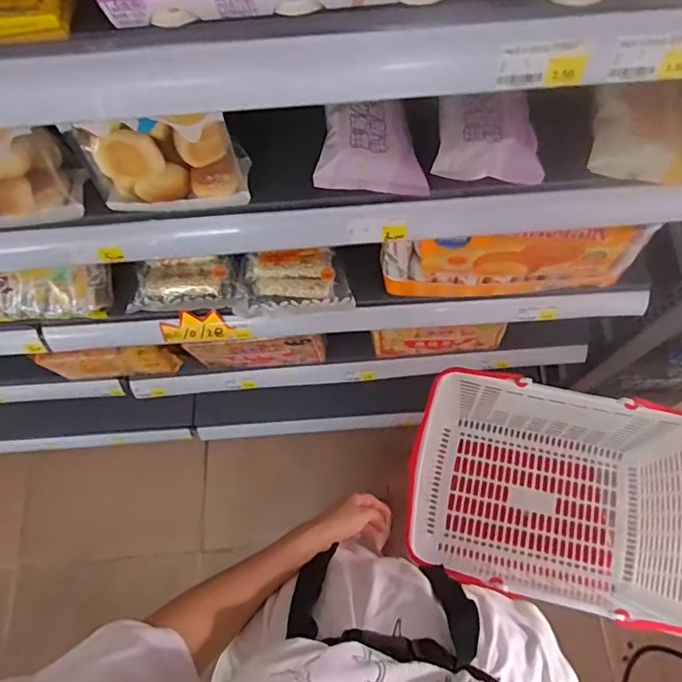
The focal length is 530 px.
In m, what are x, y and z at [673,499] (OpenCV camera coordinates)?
(0.523, 0.248, 0.815)

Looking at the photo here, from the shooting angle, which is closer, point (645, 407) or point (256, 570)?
point (256, 570)

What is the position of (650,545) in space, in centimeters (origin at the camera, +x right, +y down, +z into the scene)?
(49.9, 32.8, 83.9)

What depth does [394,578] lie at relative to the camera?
0.536 meters

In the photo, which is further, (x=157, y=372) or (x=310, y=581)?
(x=157, y=372)

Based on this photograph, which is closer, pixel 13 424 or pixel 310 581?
pixel 310 581

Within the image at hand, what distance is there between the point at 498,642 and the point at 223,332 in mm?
516

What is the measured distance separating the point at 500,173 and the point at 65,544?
4.616 ft

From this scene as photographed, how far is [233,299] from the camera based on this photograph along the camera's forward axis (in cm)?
74.6

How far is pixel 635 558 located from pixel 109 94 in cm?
96.6

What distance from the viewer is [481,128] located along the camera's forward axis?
1.598 feet

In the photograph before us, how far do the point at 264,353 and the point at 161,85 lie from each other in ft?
1.924

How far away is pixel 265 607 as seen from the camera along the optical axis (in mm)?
522

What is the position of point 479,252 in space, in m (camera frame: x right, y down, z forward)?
(0.168, -0.107, 0.629)

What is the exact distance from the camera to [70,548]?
1.399 metres

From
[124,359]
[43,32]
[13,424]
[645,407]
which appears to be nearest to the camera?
[43,32]

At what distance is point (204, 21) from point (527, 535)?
2.919 ft

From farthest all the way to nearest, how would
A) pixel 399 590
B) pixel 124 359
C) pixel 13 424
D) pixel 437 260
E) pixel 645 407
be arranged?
pixel 13 424 > pixel 124 359 > pixel 645 407 > pixel 437 260 > pixel 399 590

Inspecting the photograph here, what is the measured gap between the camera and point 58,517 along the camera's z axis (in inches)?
54.58

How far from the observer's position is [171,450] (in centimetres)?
135.2

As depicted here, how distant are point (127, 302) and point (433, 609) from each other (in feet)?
1.794

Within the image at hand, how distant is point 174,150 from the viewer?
1.647 ft

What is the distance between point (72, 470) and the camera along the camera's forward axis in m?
1.365
